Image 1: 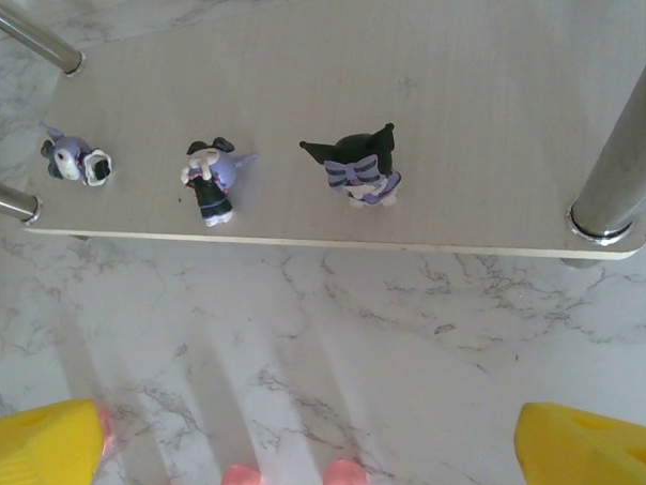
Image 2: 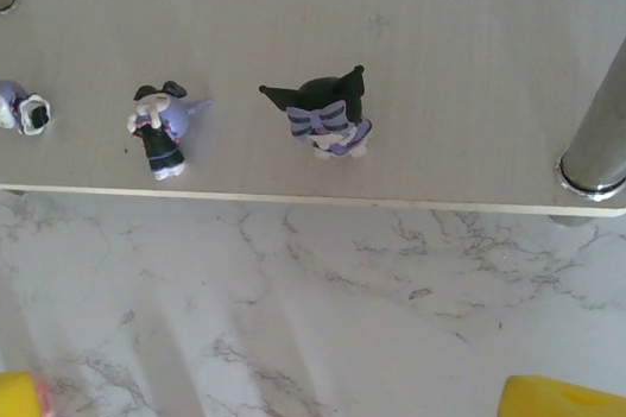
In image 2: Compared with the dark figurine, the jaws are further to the right in the image.
